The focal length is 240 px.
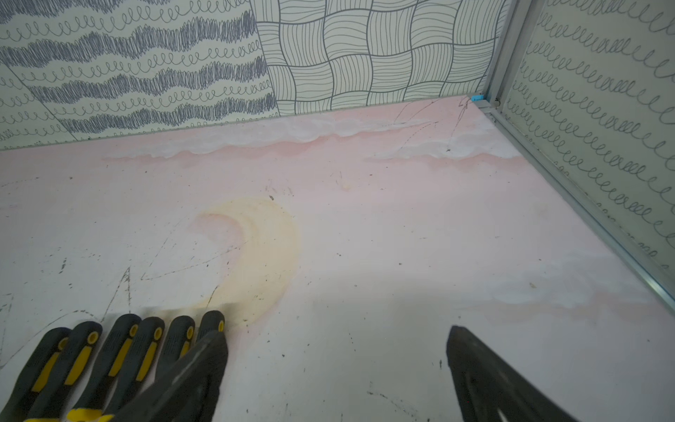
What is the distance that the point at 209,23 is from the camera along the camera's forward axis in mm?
357

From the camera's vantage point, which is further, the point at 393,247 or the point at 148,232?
the point at 148,232

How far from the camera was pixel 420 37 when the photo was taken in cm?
38.1

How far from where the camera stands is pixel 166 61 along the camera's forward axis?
0.386 m

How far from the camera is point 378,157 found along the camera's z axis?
31.9 cm

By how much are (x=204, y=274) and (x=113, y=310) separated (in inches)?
3.16

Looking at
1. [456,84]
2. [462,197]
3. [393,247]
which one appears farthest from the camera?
[456,84]

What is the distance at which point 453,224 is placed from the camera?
236 mm

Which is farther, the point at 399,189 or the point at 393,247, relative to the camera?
the point at 399,189

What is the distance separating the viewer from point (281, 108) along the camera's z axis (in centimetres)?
44.8

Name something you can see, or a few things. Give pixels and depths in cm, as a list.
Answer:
- file handles [121,347]: 17.9 cm

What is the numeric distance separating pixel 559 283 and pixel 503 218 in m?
0.066

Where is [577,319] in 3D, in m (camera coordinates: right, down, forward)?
(0.176, 0.077, 0.171)

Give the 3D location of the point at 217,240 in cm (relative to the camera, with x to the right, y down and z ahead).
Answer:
(-12.5, 3.3, 25.3)

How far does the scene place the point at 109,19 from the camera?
34.8 centimetres

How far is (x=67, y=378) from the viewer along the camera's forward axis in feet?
0.558

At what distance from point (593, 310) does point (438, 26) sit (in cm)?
39.2

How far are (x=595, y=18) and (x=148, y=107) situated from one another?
0.665 m
